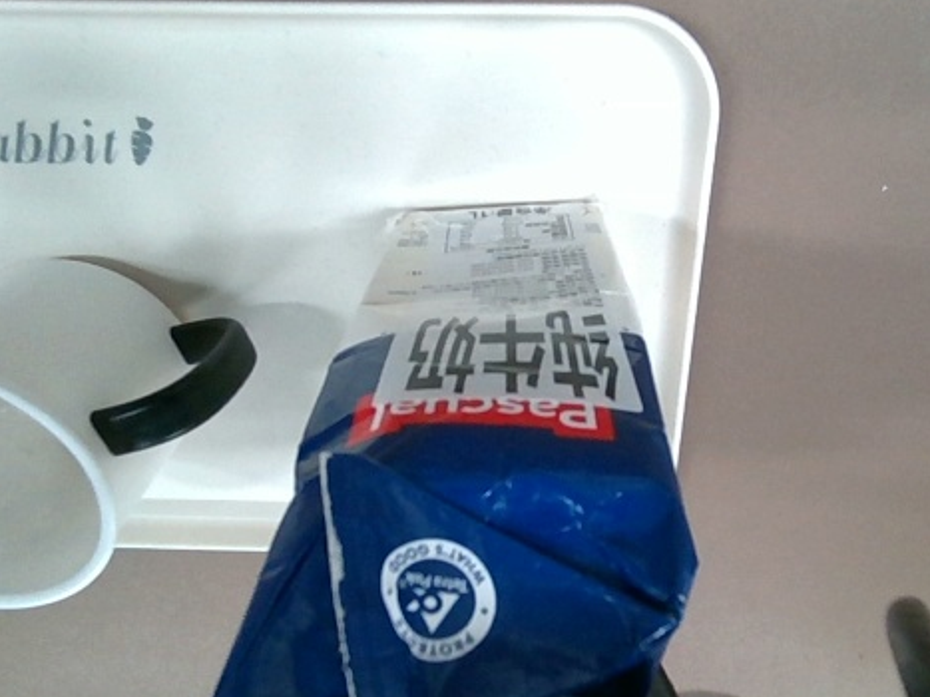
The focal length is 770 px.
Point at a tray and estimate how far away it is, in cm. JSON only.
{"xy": [228, 154], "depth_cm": 26.2}
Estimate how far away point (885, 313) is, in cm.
29.6
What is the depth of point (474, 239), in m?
0.234
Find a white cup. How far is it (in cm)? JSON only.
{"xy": [46, 383], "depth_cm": 22.0}
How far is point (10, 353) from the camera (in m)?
0.221
